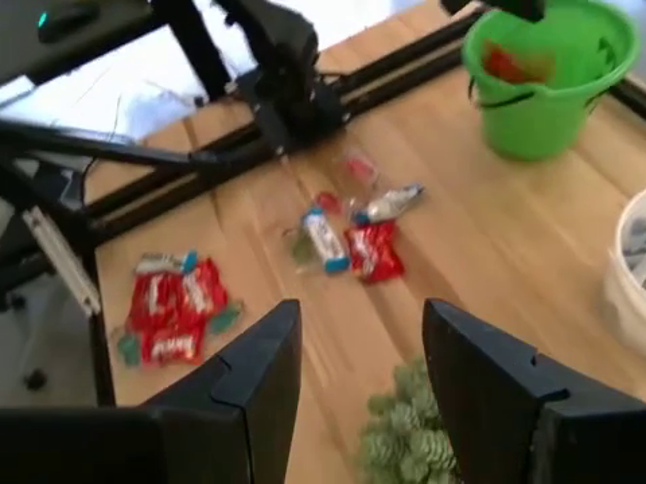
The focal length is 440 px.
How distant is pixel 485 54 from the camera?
50.3cm

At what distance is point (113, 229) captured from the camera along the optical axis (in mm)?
639

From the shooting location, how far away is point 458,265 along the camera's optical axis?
49.4cm

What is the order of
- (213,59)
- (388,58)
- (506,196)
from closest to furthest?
(506,196) < (388,58) < (213,59)

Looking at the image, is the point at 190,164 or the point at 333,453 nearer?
the point at 333,453

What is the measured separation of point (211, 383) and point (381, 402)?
30.9 cm

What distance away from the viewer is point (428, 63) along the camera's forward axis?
0.659 metres

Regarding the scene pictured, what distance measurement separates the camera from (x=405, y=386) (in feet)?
1.096

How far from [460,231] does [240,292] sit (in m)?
0.278

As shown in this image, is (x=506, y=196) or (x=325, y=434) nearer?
(x=325, y=434)

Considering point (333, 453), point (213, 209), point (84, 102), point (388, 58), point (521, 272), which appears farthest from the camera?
point (84, 102)

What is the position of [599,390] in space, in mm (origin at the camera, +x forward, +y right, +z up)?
(62, 40, -22)

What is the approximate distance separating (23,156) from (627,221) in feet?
2.196

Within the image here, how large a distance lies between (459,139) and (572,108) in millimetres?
164

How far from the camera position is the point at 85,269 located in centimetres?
62.9

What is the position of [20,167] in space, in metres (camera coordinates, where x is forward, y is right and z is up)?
(0.529, -0.367, 0.091)

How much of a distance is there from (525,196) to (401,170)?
0.157 metres

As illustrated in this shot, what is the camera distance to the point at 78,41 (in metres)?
0.865

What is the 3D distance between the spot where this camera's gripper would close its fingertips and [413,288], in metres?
0.396

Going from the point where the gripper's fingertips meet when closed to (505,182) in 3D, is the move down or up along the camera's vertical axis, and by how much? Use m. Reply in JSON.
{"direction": "up", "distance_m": 0.092}

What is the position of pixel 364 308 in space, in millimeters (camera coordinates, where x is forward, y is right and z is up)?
(495, 47, -75)

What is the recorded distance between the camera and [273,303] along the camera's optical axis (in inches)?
20.68

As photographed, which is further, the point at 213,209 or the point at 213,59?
the point at 213,59

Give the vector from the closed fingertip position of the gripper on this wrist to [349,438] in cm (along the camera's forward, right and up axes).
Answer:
(31.8, 1.4, -17.5)

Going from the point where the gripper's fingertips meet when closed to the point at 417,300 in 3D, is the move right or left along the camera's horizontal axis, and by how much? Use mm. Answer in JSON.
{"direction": "right", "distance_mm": 94}

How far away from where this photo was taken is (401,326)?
0.473m

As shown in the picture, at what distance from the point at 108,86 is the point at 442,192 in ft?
8.266
